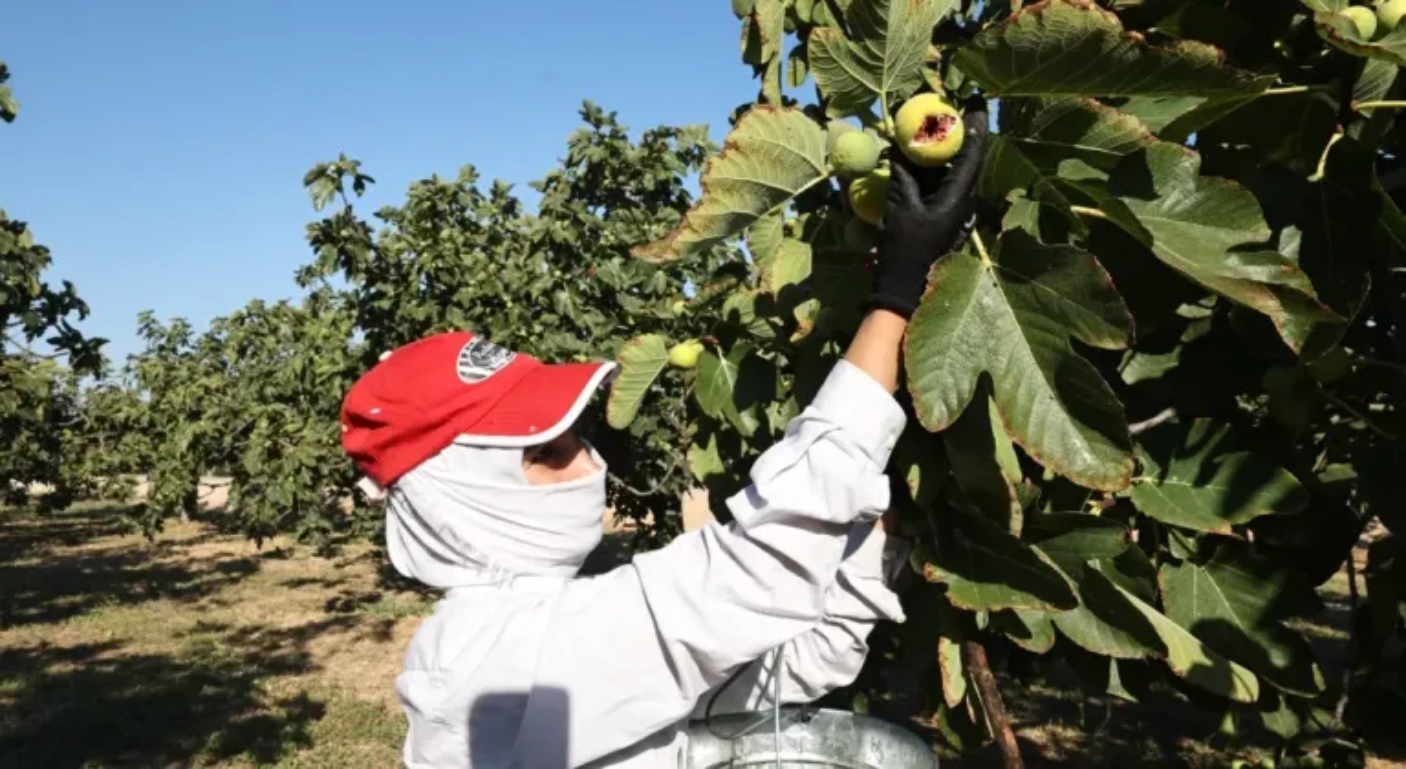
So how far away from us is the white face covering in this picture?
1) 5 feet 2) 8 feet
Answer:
1
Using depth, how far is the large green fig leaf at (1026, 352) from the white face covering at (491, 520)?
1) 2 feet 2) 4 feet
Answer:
1
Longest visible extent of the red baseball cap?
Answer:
1 foot.
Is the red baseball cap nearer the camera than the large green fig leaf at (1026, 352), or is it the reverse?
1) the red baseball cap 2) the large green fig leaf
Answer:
2
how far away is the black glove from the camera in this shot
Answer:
4 feet.
